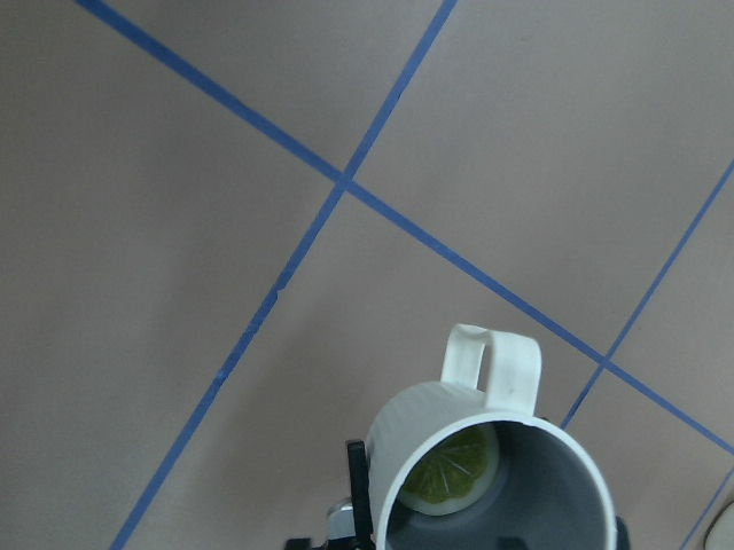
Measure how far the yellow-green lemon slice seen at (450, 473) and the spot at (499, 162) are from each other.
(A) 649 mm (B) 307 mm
(B)
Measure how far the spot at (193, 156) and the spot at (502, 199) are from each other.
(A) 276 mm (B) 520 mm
(A)
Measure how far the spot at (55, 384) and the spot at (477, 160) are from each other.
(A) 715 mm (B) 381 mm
(B)
